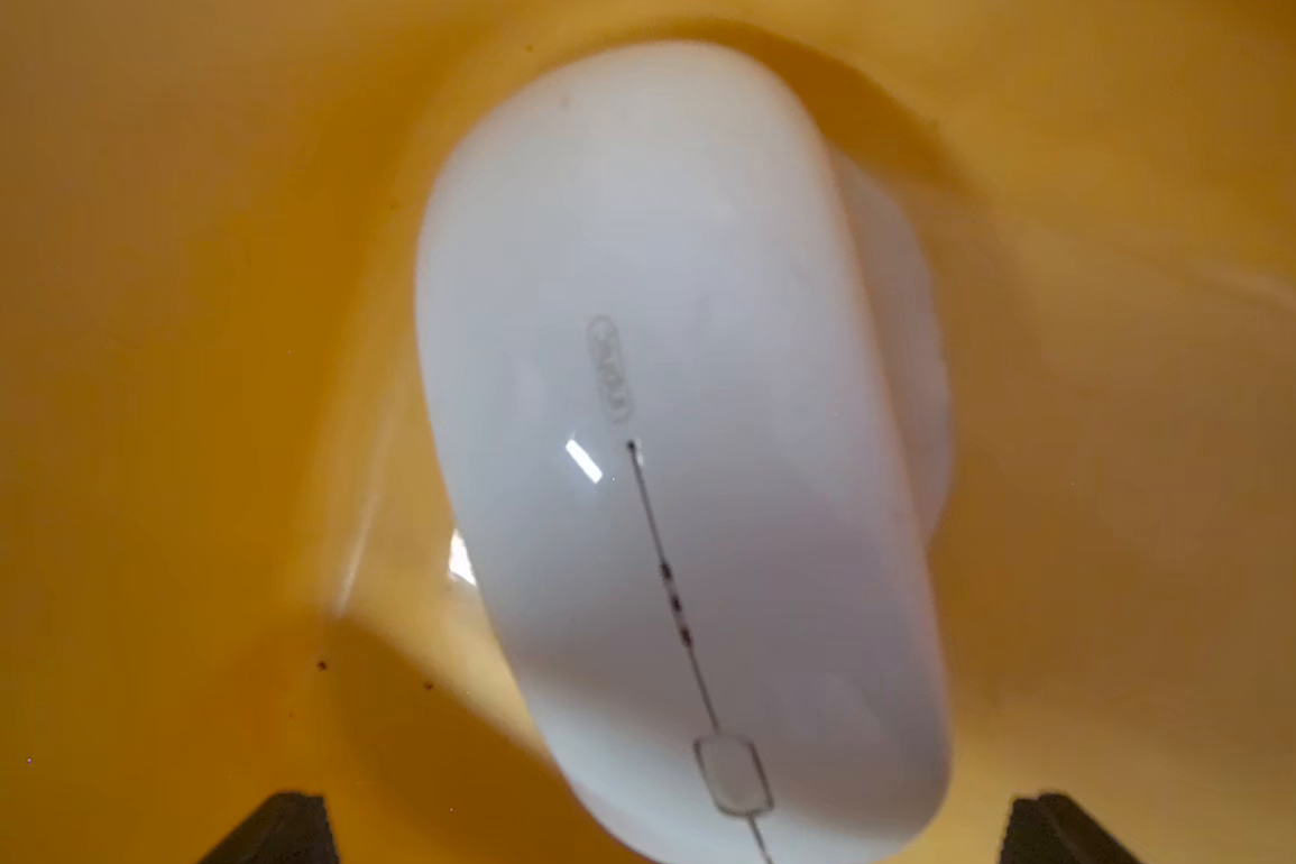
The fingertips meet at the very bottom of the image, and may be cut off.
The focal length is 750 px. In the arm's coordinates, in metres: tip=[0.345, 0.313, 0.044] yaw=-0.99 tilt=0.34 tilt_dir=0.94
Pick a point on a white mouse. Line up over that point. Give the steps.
White mouse: at (669, 447)
Going straight down, the gripper lands at: (691, 814)
Error right in the picture ≈ -0.002 m
Error up in the picture ≈ 0.047 m
Picture right, in the arm's axes = (cos(yaw), sin(yaw)) = (cos(-0.99), sin(-0.99)) = (0.549, -0.836)
Picture up, in the arm's axes = (-sin(yaw), cos(yaw)) = (0.836, 0.549)
Move = error right · picture right + error up · picture up = -0.002 · (0.549, -0.836) + 0.047 · (0.836, 0.549) = (0.038, 0.027) m
Target = tip + move = (0.345, 0.313) + (0.038, 0.027) = (0.383, 0.340) m
Length of the move = √(0.038² + 0.027²) = 0.047 m
Already lined up (within 0.02 m)? 0.047 ≥ 0.02, so no
